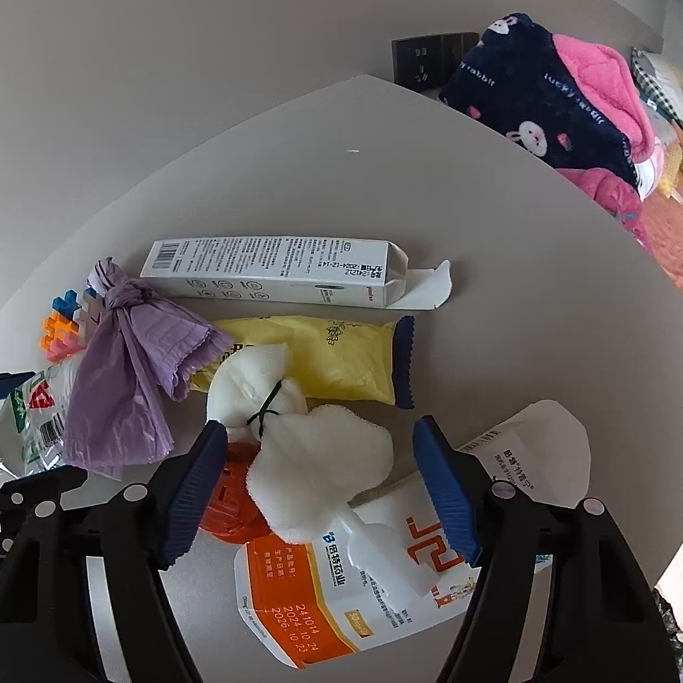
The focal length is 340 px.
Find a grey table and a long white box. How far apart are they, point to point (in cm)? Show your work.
Grey table: pixel (511, 256), depth ≈ 16.7 cm
Long white box: pixel (276, 270), depth ≈ 15.5 cm
Offset across the image ≈ 13.2 cm
Depth offset = 16.7 − 15.5 = 1.2 cm
Total distance = √(offset across the image² + depth offset²) = √(13.2² + 1.2²) = 13.3 cm
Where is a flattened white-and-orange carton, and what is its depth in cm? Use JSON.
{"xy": [364, 590], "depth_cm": 8.5}
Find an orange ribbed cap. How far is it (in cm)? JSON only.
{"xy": [227, 503], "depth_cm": 10.9}
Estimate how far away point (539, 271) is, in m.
0.160
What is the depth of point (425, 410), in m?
0.142
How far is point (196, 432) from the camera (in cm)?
15.4
